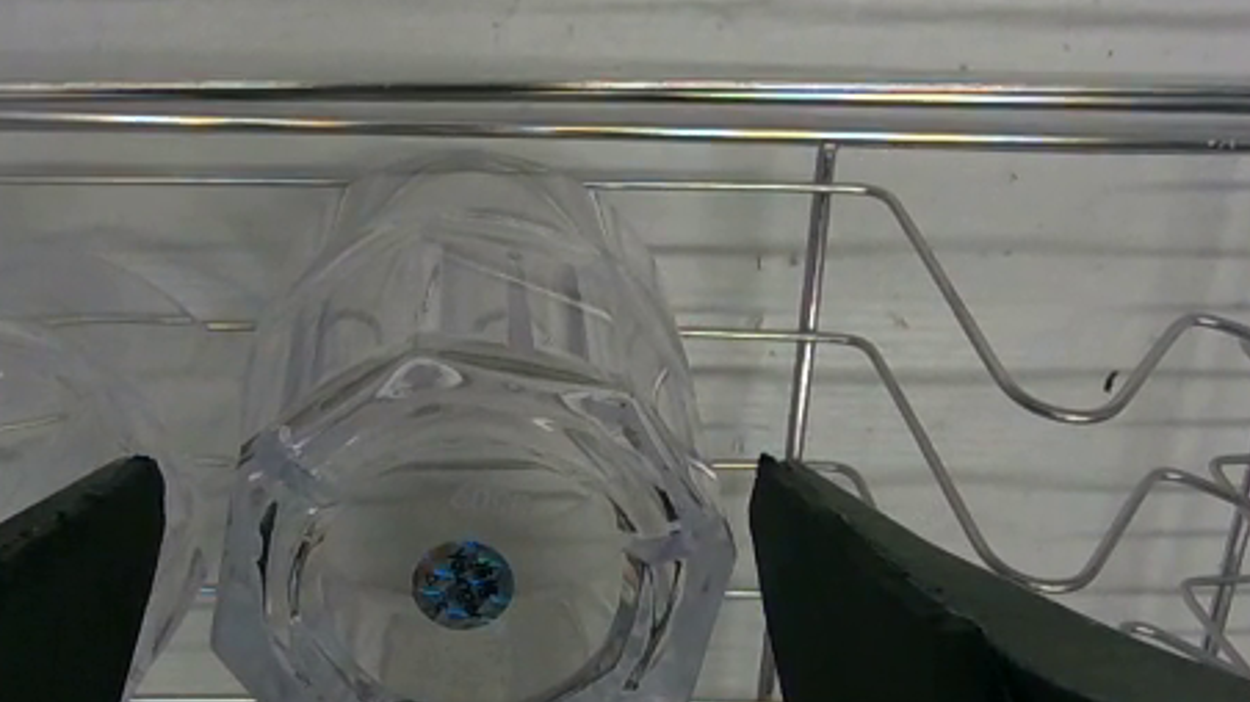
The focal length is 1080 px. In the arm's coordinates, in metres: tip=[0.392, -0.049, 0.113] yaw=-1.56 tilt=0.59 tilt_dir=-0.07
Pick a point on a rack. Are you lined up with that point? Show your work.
Rack: at (1212, 532)
Spot straight below the gripper: (447, 523)
Offset right in the picture ≈ 0.198 m
Offset up in the picture ≈ -0.054 m
Picture right, in the arm's axes = (cos(yaw), sin(yaw)) = (cos(-1.56), sin(-1.56)) = (0.011, -1.000)
Picture up, in the arm's axes = (-sin(yaw), cos(yaw)) = (1.000, 0.011)
Move = offset right * picture right + offset up * picture up = 0.198 * (0.011, -1.000) + (-0.054) * (1.000, 0.011) = (-0.052, -0.199) m
Goal = tip + move = (0.392, -0.049) + (-0.052, -0.199) = (0.340, -0.248) m
Distance to move = sqrt((-0.052)^2 + (-0.199)^2) = 0.206 m
Lined up (within 0.02 m)? 0.206 >= 0.02, so no
